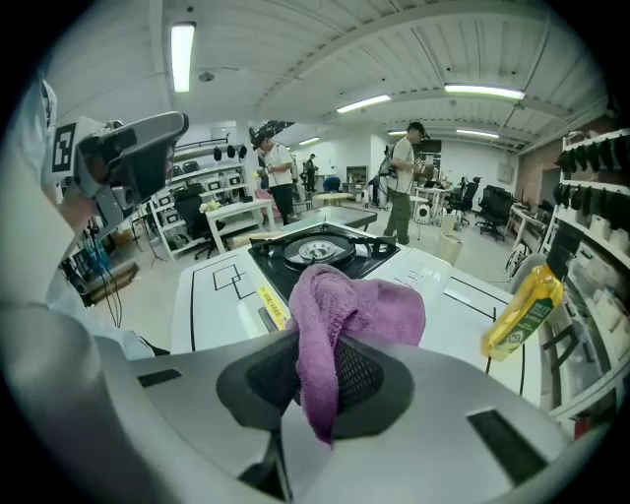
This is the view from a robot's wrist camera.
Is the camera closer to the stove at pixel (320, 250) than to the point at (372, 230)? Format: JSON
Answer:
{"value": true}
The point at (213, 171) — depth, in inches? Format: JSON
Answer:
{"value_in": 96.5}
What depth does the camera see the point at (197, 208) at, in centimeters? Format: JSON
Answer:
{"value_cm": 206.7}
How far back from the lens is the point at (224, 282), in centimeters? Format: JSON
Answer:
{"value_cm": 34.3}
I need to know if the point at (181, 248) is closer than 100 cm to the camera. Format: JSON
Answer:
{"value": false}
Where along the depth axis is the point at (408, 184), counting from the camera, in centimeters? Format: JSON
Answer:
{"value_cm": 151.8}
